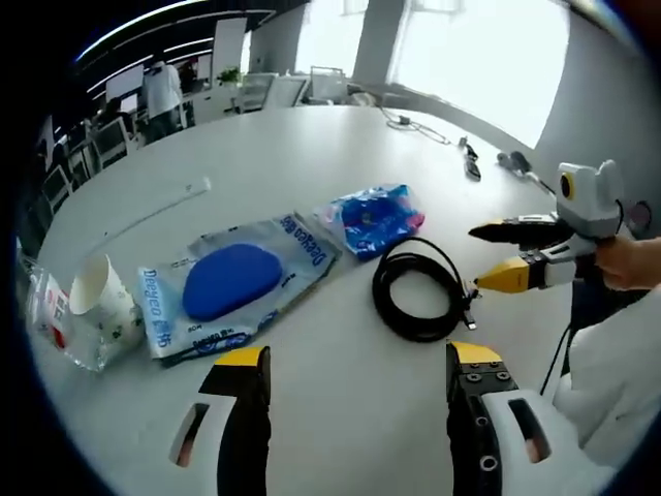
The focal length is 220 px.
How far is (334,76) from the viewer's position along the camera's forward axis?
5.340ft

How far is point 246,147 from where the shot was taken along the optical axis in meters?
0.434

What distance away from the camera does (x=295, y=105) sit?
1377mm

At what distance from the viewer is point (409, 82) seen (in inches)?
69.79

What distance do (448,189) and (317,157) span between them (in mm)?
288

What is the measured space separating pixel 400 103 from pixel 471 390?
7.641 feet

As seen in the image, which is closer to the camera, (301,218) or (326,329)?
(326,329)

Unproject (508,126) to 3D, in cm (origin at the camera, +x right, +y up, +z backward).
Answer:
(136.5, 111.6, -129.5)

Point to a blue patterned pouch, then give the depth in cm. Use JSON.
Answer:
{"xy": [374, 216], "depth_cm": 28.1}

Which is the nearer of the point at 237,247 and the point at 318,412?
the point at 318,412

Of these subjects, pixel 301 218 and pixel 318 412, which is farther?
pixel 301 218

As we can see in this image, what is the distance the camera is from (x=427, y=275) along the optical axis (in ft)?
0.818

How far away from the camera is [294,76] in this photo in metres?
1.067

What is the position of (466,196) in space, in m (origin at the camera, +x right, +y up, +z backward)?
(0.251, 0.127, -0.422)

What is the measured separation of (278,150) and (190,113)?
263.9 centimetres

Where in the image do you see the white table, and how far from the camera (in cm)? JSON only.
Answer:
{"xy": [310, 155], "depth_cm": 43.0}

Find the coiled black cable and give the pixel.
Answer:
[418, 288]

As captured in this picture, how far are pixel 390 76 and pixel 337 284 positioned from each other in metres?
2.599

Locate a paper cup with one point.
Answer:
(101, 297)

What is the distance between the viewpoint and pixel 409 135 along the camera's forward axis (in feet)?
2.257

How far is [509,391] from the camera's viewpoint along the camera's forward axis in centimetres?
6.0

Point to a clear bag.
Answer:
(62, 326)
